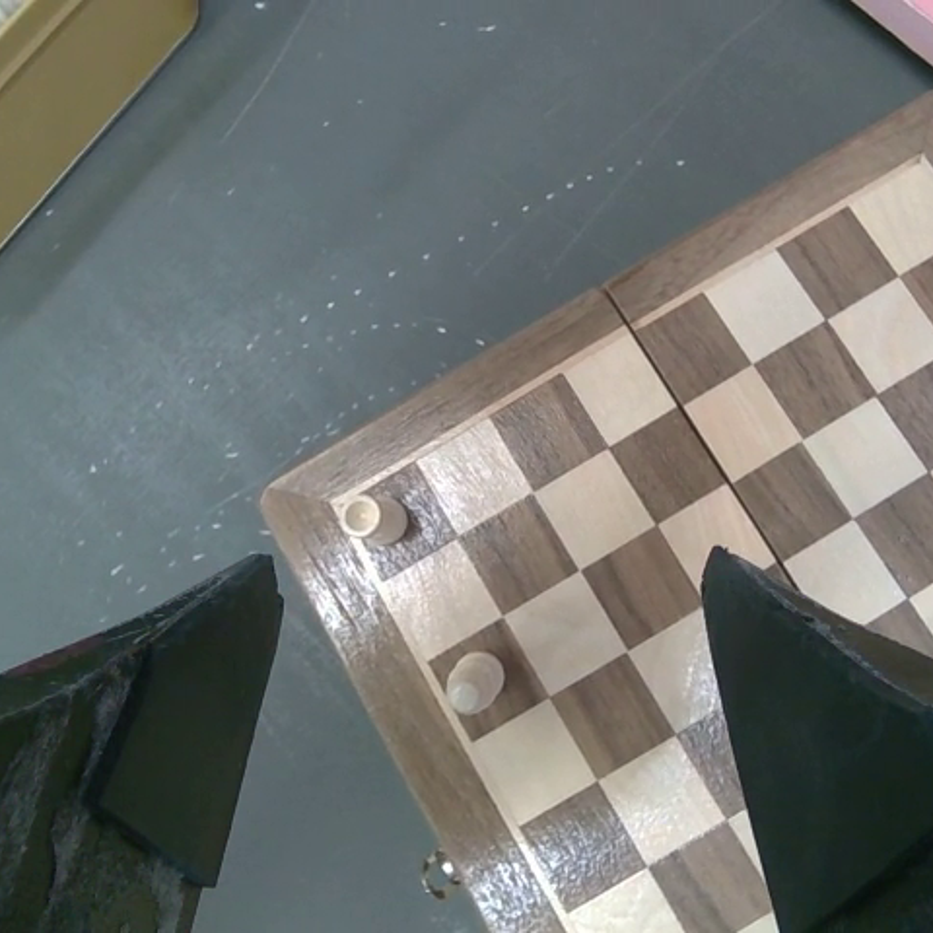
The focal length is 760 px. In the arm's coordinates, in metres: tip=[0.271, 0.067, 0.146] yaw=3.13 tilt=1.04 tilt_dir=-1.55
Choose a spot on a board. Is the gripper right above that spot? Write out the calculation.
Board: at (863, 387)
Where the gripper would land: (513, 586)
Offset right in the image ≈ 0.118 m
Offset up in the image ≈ 0.066 m
Image right, in the arm's axes = (cos(yaw), sin(yaw)) = (cos(3.13), sin(3.13)) = (-1.000, 0.012)
Image up, in the arm's axes = (-sin(yaw), cos(yaw)) = (-0.012, -1.000)
Move = offset right × image right + offset up × image up = 0.118 × (-1.000, 0.012) + 0.066 × (-0.012, -1.000) = (-0.119, -0.065) m
Target = tip + move = (0.271, 0.067) + (-0.119, -0.065) = (0.152, 0.002) m
Distance to move = √((-0.119)² + (-0.065)²) = 0.136 m
Lined up (within 0.02 m)? 0.136 ≥ 0.02, so no
